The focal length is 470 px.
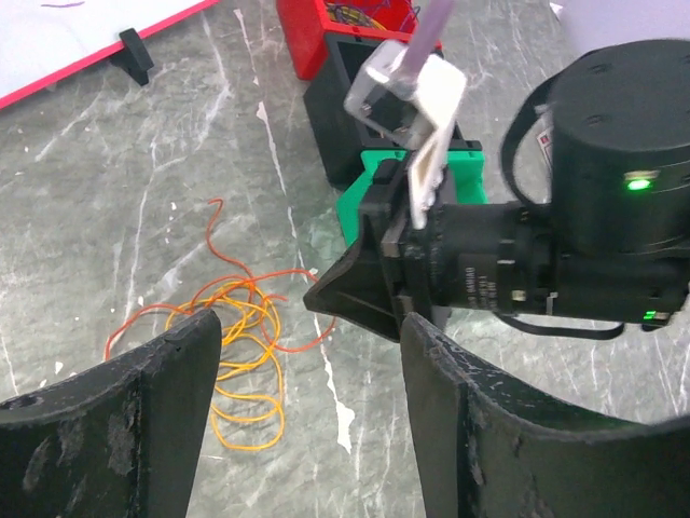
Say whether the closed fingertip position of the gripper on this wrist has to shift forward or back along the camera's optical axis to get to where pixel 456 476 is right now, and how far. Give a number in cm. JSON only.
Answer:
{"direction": "back", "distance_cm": 6.3}

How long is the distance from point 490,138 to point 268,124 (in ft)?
0.996

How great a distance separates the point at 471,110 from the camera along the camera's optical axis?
23.82 inches

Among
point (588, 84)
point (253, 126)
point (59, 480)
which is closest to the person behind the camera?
point (59, 480)

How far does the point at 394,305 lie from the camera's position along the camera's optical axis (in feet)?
0.840

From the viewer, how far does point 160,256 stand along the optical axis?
35.1 cm

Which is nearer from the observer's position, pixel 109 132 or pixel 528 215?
pixel 528 215

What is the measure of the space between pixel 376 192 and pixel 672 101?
12.3 cm

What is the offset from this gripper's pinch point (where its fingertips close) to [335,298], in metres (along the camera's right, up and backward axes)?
(0.005, -0.007, -0.153)

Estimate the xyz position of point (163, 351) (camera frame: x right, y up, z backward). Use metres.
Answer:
(-0.040, -0.020, -0.102)

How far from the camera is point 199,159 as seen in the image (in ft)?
1.303

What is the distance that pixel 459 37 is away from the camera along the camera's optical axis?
65.3cm

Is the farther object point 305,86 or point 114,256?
point 305,86

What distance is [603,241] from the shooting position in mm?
177

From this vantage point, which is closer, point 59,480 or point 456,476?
point 59,480

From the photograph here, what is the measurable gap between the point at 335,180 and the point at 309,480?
0.264 m

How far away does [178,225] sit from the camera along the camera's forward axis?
0.367 meters

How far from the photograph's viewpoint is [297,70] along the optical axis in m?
0.482

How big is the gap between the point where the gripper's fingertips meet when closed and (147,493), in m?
0.072

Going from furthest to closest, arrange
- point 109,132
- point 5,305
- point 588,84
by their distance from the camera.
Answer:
point 109,132
point 5,305
point 588,84

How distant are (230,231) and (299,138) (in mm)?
128

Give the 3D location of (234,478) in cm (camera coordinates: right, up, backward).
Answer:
(-7.8, -15.4, -32.2)

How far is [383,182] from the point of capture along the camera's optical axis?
246 mm

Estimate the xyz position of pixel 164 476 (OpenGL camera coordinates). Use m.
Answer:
(-0.039, -0.046, -0.097)

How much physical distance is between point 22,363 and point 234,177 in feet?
0.699

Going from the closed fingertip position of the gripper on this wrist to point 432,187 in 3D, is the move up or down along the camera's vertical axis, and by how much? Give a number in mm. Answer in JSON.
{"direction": "up", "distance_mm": 53}

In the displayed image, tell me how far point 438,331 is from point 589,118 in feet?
0.301
